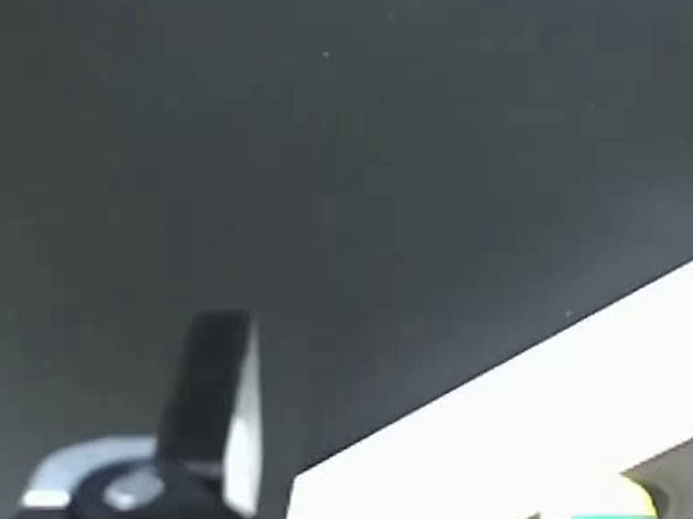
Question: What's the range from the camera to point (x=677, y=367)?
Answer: About 0.341 m.

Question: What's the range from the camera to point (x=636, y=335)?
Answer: About 0.362 m.

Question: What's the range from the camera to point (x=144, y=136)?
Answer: About 0.365 m.

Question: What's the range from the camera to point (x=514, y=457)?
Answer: About 0.364 m.

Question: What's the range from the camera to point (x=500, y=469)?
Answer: About 0.364 m.

